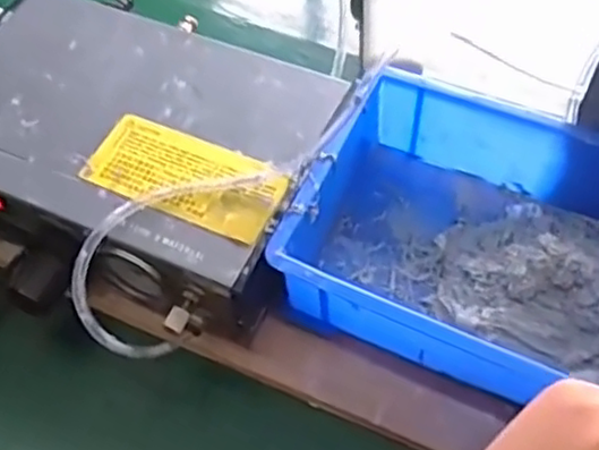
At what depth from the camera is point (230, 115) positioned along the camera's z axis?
42.2cm

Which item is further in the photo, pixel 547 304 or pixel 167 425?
pixel 167 425

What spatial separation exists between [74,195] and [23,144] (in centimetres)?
4.7

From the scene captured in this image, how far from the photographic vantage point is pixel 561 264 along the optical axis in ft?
1.27

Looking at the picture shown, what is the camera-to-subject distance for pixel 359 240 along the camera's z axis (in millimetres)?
443

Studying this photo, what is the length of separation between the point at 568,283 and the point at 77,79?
0.946 feet

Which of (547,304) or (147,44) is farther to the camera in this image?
(147,44)

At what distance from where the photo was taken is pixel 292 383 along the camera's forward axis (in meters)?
0.40

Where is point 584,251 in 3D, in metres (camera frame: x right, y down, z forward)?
(0.147, 0.013, 0.394)

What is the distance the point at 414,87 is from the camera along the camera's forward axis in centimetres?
43.0

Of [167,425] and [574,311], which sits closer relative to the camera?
[574,311]

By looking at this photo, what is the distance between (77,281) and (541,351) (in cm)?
23.4

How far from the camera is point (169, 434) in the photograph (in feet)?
1.44

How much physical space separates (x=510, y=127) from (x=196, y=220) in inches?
7.15

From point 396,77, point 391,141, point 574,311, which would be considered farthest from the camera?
point 391,141

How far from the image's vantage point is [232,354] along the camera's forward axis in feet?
1.32

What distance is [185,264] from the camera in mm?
368

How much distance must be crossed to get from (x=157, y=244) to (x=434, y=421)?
167mm

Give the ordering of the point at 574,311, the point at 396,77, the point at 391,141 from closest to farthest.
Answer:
the point at 574,311 → the point at 396,77 → the point at 391,141

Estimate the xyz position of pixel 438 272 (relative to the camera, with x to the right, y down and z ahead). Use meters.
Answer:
(0.078, 0.027, 0.430)

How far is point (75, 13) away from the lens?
1.494ft

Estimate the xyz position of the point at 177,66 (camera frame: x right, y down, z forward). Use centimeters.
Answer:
(-7.1, -9.2, 43.9)

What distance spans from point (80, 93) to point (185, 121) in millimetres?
63
